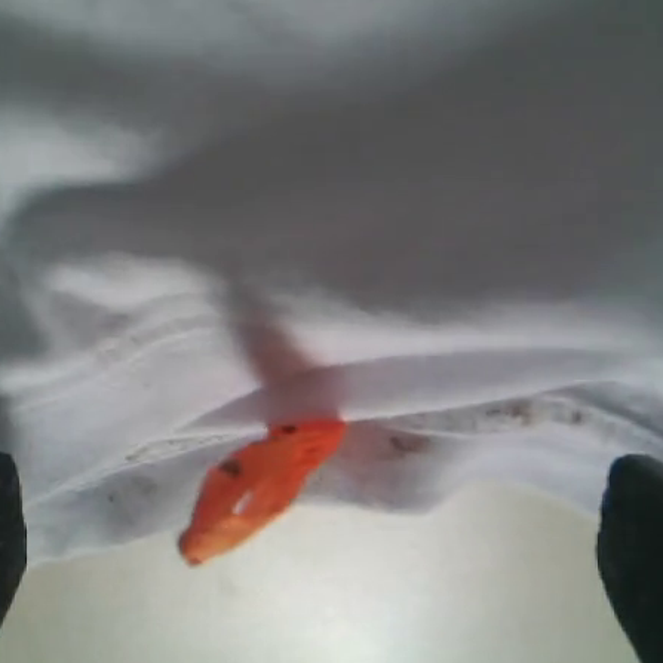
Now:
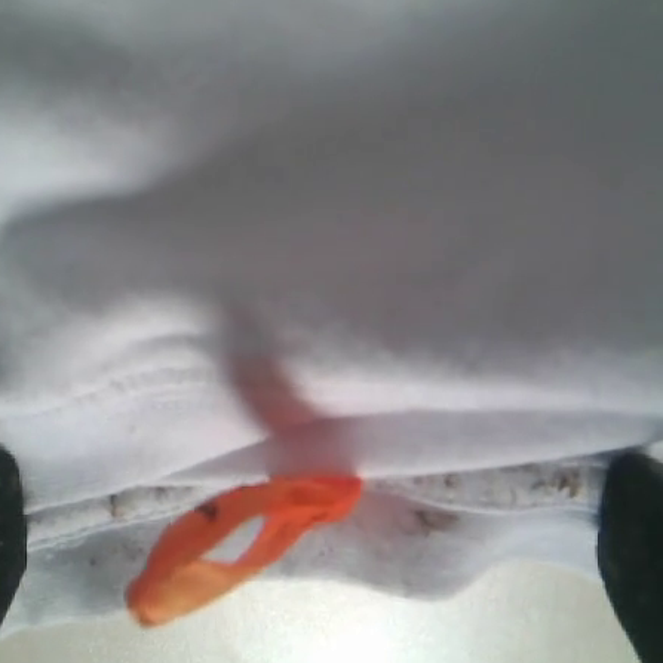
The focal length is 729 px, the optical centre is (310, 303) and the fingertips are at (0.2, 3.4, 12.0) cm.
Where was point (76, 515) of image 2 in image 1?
[96, 463]
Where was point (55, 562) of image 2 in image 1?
[77, 501]
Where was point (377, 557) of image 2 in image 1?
[361, 481]
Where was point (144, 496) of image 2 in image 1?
[159, 444]
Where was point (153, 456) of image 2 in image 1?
[165, 408]
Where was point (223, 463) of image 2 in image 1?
[227, 411]
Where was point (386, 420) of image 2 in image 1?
[366, 368]
